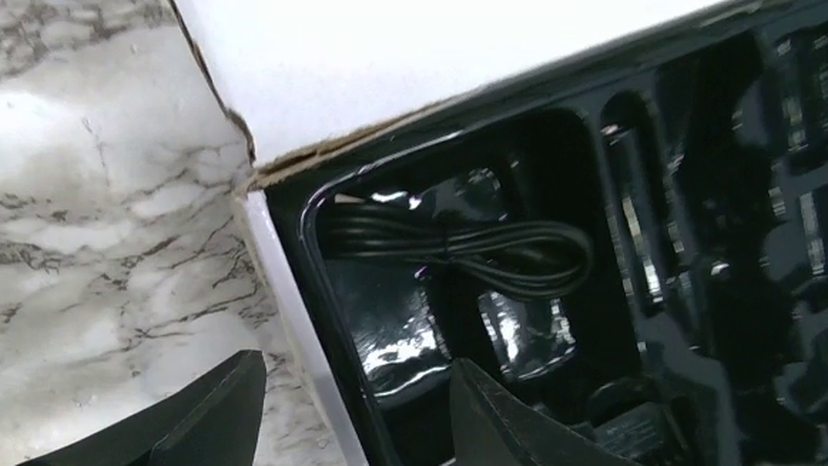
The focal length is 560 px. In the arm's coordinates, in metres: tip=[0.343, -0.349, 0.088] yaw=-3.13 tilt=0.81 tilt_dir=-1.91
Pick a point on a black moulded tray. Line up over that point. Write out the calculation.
Black moulded tray: at (677, 144)
Going straight down, the gripper lands at: (338, 361)
Gap right in the image ~ 0.126 m
Gap up in the image ~ 0.068 m
Image right, in the arm's axes = (cos(yaw), sin(yaw)) = (cos(-3.13), sin(-3.13)) = (-1.000, -0.012)
Image up, in the arm's axes = (-sin(yaw), cos(yaw)) = (0.012, -1.000)
Move = gap right * image right + gap up * image up = 0.126 * (-1.000, -0.012) + 0.068 * (0.012, -1.000) = (-0.125, -0.070) m
New position = tip + move = (0.343, -0.349) + (-0.125, -0.070) = (0.218, -0.419) m
Length of the move = sqrt((-0.125)**2 + (-0.070)**2) = 0.143 m
Already lined up (within 0.02 m)? 0.143 >= 0.02, so no
